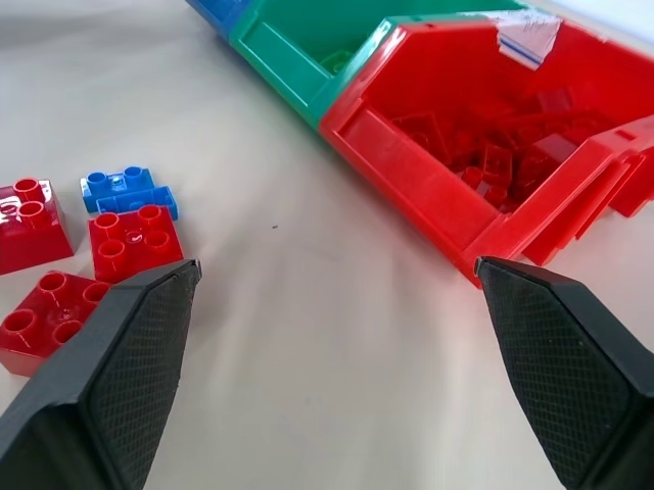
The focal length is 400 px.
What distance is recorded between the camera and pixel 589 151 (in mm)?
149

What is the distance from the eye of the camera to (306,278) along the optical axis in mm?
185

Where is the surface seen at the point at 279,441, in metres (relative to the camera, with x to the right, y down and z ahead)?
(-0.014, 0.066, 0.135)

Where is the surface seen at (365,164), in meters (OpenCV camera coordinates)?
(0.021, -0.039, 0.198)

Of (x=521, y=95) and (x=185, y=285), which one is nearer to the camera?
(x=185, y=285)

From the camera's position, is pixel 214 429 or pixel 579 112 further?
pixel 579 112

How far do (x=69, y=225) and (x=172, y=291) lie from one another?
5.19 inches

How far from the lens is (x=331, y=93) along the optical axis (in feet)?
0.692

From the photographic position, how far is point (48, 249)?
0.164m

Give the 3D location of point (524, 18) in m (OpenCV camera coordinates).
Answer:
(0.123, -0.138, 0.242)

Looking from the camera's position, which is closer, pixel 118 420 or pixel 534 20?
pixel 118 420

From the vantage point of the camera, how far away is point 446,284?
7.51 inches

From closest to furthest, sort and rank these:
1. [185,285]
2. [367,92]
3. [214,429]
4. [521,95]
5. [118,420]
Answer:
[118,420]
[185,285]
[214,429]
[367,92]
[521,95]

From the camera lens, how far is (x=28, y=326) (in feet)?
0.417

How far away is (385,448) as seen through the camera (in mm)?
138

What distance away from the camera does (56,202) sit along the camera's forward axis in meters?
0.172

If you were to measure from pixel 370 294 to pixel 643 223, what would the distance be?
194 mm

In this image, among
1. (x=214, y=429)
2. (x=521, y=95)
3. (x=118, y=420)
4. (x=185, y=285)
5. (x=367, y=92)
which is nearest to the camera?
(x=118, y=420)

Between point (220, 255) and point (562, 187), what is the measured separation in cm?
14.5

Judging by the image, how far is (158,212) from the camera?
170mm

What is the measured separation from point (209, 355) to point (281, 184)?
106mm

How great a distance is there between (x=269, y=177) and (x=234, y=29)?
11.3 cm

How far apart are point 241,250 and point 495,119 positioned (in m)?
0.178
